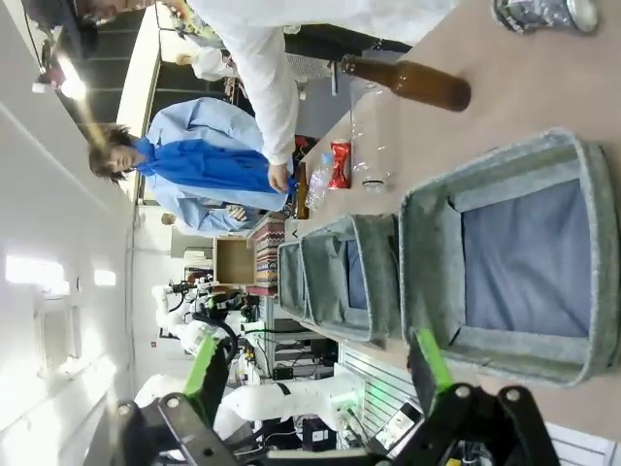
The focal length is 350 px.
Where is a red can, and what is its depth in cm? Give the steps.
Location: (342, 148)
Edge pixels: (339, 140), (339, 187)
Size in pixels = 187 - 140 = 47 px
Real size ≈ 11.8 cm
Depth = focal length × real size / size in pixels = 350 × 11.8 / 47 = 87.9 cm
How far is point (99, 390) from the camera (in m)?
3.286
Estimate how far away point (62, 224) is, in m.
2.809
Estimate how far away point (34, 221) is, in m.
2.267
